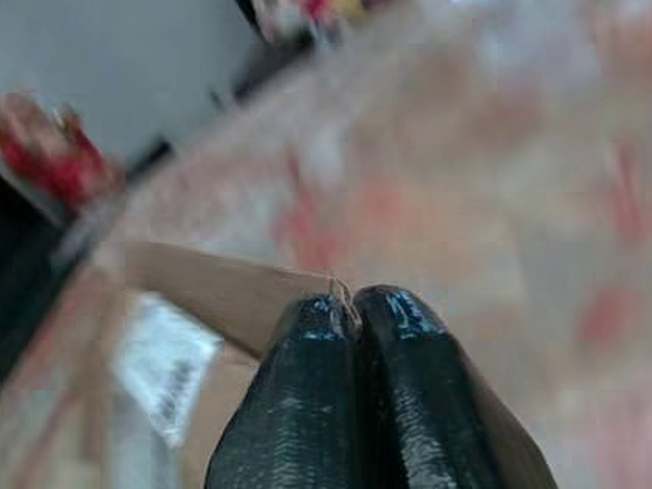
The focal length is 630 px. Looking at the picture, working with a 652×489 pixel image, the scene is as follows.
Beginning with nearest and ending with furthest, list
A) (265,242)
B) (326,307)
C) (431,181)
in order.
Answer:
(326,307)
(431,181)
(265,242)

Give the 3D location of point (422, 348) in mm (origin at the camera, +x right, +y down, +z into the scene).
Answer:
(11, 12, 73)

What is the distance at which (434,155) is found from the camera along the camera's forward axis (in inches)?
16.01

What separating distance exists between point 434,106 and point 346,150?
79mm

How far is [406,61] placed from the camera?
0.580 m

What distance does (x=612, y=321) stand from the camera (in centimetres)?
22.6

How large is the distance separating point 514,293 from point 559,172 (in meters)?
0.078

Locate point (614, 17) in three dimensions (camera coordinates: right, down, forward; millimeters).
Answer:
(176, -139, 397)

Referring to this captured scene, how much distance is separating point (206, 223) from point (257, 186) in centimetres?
6.3

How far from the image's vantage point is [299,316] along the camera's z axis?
8.3cm

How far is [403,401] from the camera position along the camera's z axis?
0.213 feet

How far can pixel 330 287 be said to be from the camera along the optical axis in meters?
0.143

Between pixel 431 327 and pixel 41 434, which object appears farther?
pixel 41 434

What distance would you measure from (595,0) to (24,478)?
20.27 inches

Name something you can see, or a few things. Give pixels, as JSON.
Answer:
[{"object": "cardboard", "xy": [177, 407]}]

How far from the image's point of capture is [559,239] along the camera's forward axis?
27.4 centimetres

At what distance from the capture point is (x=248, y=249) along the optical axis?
0.481 metres

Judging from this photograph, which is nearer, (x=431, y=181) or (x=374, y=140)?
(x=431, y=181)
